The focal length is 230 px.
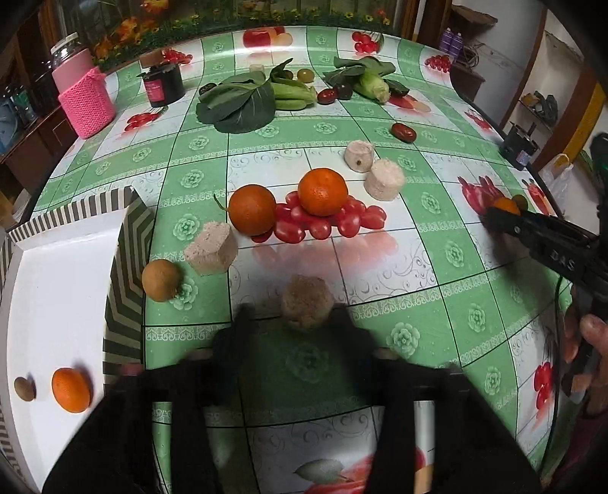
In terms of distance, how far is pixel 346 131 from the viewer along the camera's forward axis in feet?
0.70

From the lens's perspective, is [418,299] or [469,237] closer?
[418,299]

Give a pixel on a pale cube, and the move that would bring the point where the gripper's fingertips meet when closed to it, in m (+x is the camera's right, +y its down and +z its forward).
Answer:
(211, 249), offset (-0.044, -0.035, -0.008)

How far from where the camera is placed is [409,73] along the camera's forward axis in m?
0.34

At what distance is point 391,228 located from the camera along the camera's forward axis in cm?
15.6

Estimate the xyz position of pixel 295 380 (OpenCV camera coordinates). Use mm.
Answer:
(1, 69, 109)

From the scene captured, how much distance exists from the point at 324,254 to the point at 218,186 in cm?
9.6

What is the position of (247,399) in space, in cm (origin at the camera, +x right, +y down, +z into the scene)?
(-2.4, 7.9, 10.3)

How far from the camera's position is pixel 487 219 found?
16.6 cm

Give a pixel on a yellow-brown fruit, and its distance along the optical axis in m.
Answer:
(162, 280), 0.114 m

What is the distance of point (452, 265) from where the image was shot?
144 millimetres

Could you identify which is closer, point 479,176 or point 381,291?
point 381,291

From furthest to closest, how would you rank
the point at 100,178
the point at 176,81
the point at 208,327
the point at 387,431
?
1. the point at 176,81
2. the point at 100,178
3. the point at 208,327
4. the point at 387,431

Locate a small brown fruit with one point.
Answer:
(25, 388)

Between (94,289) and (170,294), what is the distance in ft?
0.24

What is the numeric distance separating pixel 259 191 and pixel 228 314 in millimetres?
73

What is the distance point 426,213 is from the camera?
165mm

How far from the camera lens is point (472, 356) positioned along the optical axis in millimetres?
111

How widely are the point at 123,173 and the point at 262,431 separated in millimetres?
247

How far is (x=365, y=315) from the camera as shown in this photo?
12.7 cm
